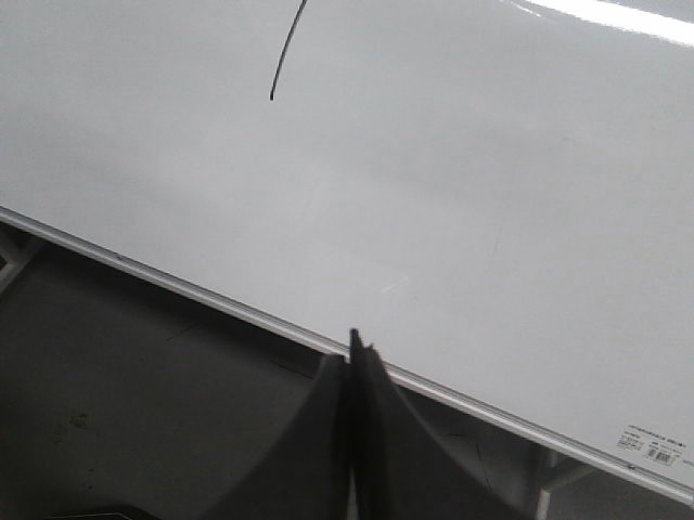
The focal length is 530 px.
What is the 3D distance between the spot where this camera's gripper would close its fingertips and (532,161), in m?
0.33

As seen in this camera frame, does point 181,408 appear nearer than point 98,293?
Yes

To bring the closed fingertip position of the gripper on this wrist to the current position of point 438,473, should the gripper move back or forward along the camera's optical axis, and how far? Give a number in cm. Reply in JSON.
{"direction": "back", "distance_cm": 4.7}

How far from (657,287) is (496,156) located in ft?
0.51

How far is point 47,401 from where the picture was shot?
45.97 inches

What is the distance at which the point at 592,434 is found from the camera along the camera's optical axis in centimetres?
47.0

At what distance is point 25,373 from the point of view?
1.20 meters

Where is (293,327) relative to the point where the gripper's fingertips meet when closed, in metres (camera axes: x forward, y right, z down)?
(0.417, -0.053, 0.048)

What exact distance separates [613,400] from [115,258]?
49.8 cm

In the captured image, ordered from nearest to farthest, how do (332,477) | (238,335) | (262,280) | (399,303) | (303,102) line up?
1. (332,477)
2. (303,102)
3. (399,303)
4. (262,280)
5. (238,335)

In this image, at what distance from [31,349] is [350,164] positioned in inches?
43.27

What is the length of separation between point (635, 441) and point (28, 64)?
0.65m

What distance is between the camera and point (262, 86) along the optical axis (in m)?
0.45

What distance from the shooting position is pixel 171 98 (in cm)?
48.0

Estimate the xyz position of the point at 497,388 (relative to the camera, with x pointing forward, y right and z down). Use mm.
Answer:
(485, 139, 127)

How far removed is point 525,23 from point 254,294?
335mm

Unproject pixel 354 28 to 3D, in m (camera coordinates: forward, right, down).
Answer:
(0.407, 0.008, -0.166)

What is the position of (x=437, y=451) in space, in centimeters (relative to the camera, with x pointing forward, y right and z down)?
(7.6, 1.3, 2.9)

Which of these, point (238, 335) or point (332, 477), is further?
point (238, 335)

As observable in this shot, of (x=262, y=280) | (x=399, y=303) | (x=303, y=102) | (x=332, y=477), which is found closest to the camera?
(x=332, y=477)

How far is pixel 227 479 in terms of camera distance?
1.10m

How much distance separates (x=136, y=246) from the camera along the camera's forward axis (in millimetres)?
558

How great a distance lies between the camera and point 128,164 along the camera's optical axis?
1.711 ft

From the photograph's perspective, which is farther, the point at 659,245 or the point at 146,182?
the point at 146,182

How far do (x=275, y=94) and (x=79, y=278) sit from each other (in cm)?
107.2

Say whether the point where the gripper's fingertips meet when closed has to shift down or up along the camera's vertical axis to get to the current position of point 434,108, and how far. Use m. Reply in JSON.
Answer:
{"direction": "up", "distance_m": 0.138}

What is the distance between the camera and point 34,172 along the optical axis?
0.56 meters
